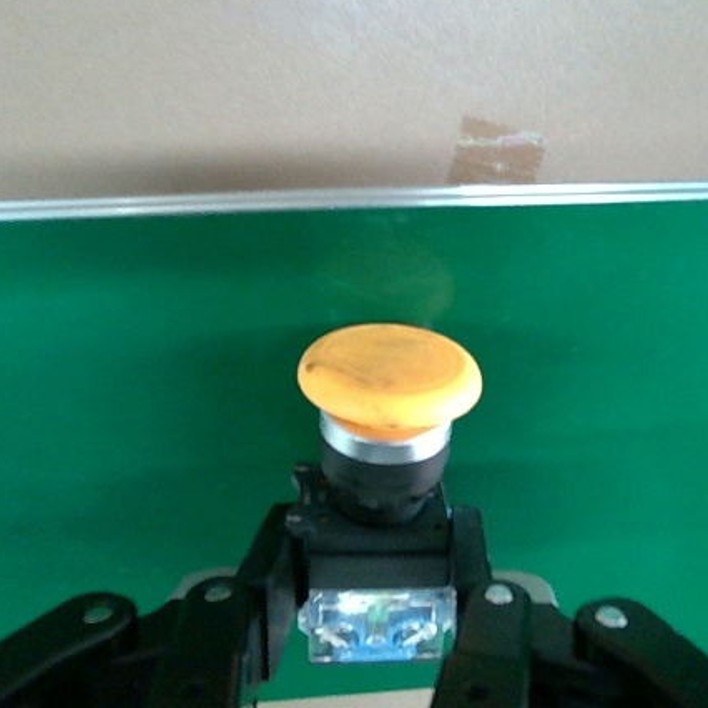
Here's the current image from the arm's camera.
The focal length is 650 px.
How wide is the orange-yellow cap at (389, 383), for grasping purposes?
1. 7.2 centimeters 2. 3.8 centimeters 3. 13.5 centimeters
2.
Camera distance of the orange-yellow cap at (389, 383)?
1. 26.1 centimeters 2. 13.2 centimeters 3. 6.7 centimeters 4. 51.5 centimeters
2.
